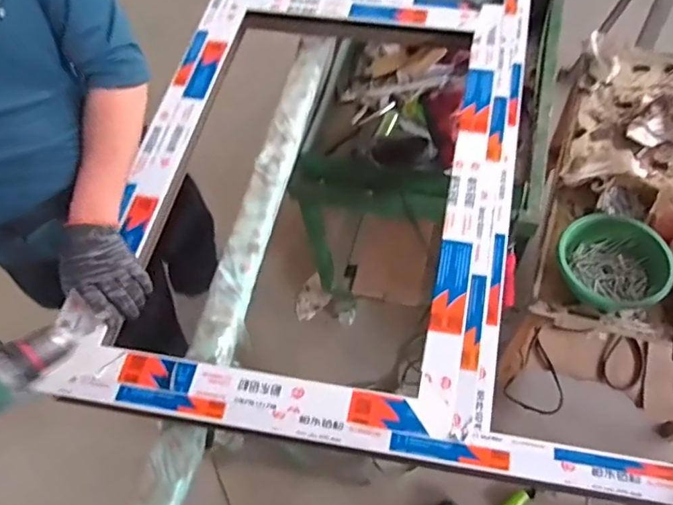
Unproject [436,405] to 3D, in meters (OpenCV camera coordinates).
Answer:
(0.134, 0.206, 0.663)

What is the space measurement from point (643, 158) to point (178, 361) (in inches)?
45.05

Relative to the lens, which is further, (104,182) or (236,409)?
(104,182)

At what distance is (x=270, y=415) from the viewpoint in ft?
2.241

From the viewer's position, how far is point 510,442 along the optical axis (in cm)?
63.1

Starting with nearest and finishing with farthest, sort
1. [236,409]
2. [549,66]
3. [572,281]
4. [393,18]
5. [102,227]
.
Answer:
1. [236,409]
2. [102,227]
3. [572,281]
4. [393,18]
5. [549,66]

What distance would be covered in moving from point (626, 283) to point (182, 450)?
897 mm

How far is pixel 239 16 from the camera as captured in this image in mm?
1144

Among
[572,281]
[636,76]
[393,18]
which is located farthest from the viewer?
[636,76]

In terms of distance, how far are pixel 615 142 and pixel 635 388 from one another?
63.2cm

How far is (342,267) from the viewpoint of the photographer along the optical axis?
165.5 cm

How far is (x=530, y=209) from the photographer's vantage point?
3.421 feet

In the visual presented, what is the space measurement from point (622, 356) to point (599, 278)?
405mm

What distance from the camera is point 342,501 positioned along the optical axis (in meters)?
1.432

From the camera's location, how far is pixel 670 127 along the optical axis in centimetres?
126.4

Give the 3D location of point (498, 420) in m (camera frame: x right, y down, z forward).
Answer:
(0.493, 0.513, 1.485)

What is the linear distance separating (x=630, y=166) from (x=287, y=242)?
1.063 meters

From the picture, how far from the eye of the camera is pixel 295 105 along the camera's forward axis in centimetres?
108.0

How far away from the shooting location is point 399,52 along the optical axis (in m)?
1.373

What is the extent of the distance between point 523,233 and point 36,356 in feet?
2.874

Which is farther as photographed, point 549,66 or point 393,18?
point 549,66

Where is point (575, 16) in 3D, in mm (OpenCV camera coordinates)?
(878, -847, 1937)
